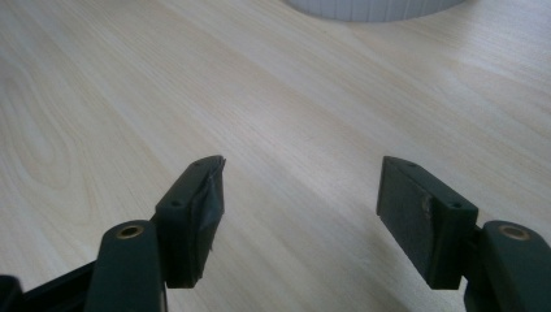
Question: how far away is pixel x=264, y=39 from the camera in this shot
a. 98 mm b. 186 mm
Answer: b

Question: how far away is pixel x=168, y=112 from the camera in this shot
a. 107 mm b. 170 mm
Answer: b

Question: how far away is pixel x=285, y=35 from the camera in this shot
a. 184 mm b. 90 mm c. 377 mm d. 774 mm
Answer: a

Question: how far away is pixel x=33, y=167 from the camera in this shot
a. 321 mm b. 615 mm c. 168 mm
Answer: c

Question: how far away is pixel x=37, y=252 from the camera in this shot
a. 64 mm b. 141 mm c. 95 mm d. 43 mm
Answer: b

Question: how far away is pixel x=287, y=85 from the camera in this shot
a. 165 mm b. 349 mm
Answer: a

